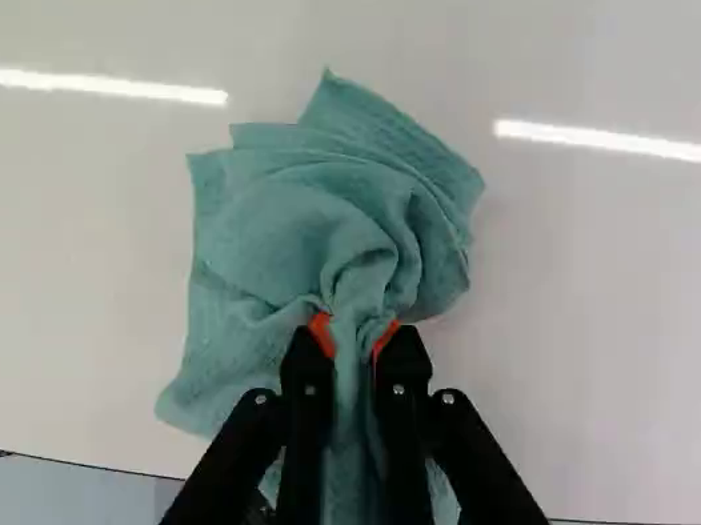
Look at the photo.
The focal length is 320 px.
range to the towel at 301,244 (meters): 0.151
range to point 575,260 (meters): 0.200
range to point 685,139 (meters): 0.195
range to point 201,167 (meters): 0.179
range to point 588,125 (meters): 0.198
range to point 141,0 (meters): 0.205
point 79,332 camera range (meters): 0.213
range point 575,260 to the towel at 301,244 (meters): 0.173
